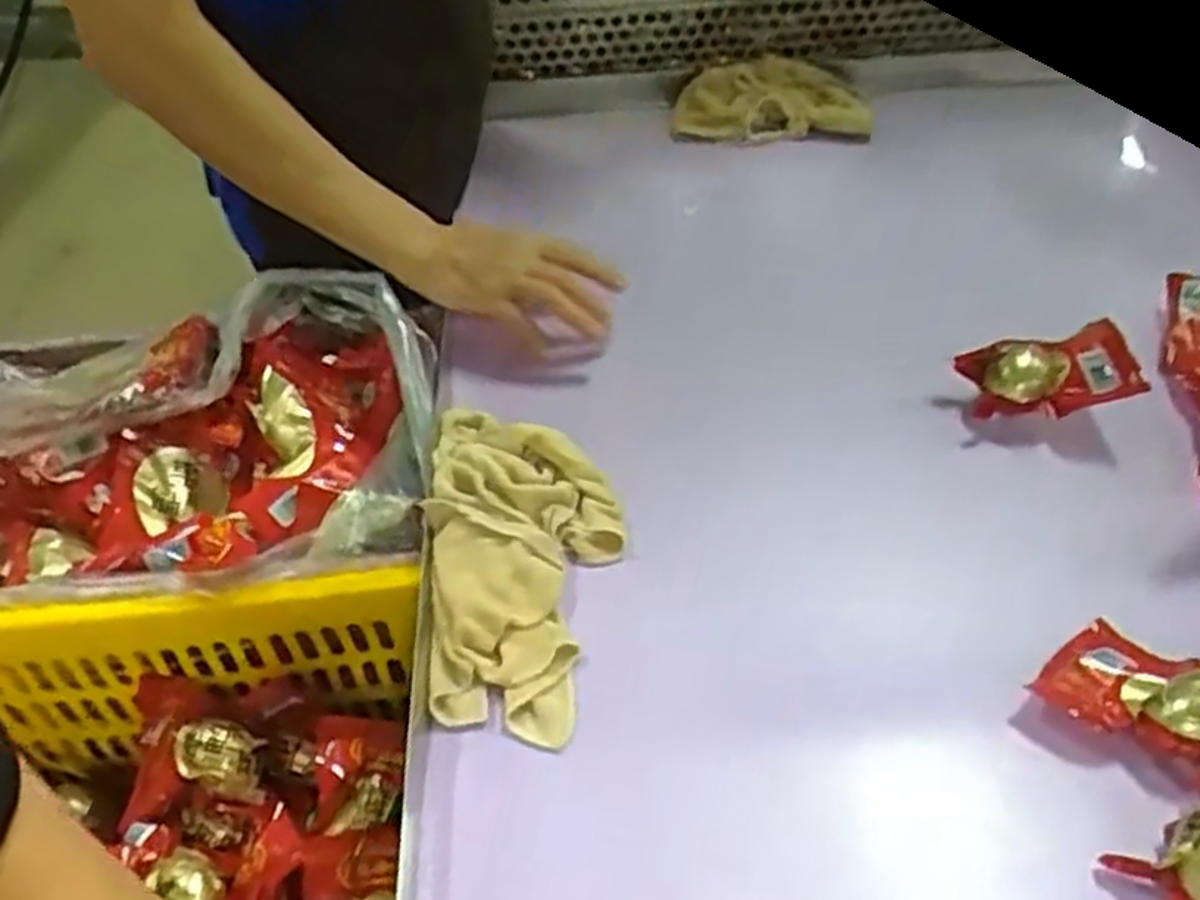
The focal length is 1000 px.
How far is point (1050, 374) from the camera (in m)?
0.68
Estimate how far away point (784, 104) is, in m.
0.90
